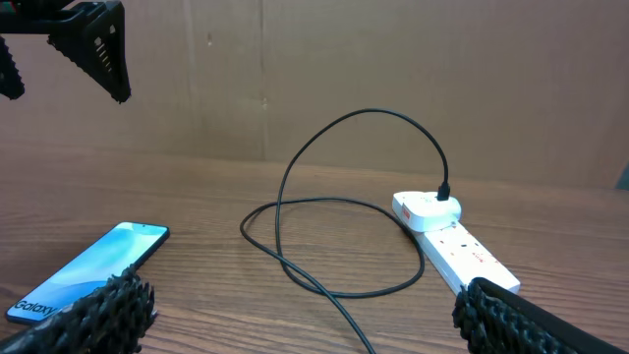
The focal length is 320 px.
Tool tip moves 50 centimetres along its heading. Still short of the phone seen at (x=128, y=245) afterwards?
no
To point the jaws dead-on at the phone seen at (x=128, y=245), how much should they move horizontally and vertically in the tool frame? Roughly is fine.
left: 22 centimetres, down: 16 centimetres
